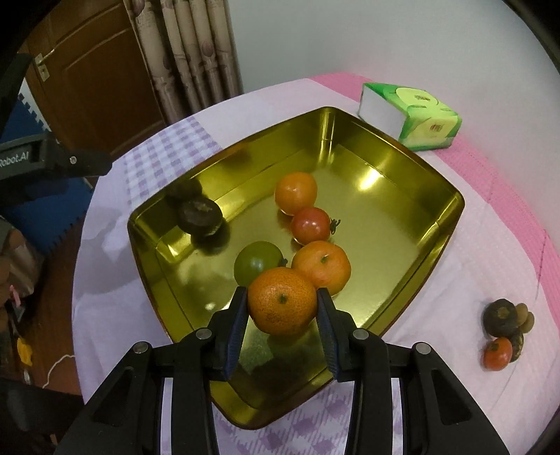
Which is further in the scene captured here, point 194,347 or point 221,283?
point 221,283

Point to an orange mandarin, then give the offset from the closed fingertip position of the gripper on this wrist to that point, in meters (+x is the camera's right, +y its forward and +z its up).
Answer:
(282, 301), offset (-0.001, -0.029, 0.006)

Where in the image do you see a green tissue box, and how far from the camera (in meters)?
[413,116], 0.186 meters

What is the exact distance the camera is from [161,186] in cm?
22.5

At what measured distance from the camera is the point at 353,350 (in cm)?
7.1

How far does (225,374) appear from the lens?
0.063 m

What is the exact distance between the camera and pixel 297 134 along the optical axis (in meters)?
0.211

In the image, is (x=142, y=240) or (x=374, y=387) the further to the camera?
(x=142, y=240)

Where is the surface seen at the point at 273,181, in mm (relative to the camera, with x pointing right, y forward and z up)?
(-8, 213, 56)

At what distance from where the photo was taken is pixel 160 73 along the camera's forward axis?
0.617 metres

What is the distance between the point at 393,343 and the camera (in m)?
0.134

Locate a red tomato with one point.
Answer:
(310, 225)

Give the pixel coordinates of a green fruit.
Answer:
(258,266)

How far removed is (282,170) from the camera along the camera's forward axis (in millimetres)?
220

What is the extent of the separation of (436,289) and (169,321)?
210 mm

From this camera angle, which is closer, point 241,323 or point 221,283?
point 241,323

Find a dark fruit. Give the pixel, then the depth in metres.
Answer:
(200,215), 0.164 metres

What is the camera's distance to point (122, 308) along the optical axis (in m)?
0.155

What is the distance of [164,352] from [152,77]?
1.057 meters

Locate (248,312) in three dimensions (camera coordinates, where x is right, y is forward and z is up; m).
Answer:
(-0.017, 0.110, -0.040)

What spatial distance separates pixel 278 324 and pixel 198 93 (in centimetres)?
109.6

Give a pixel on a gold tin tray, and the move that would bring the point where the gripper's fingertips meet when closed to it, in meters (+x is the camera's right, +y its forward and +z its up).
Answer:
[385,154], offset (0.105, 0.061, 0.121)

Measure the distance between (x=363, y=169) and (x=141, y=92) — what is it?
115.2cm
